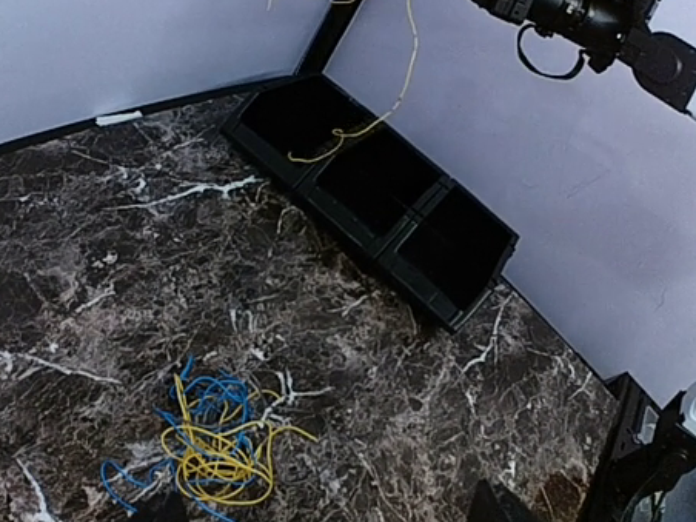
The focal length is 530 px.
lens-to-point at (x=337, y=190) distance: 24.8 in
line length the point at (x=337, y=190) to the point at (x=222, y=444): 13.3 in
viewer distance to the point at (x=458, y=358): 23.4 in
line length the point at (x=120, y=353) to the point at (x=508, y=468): 16.1 in
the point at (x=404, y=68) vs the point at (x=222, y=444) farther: The point at (x=404, y=68)
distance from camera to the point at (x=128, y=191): 20.3 in
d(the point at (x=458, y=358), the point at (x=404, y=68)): 18.0 in
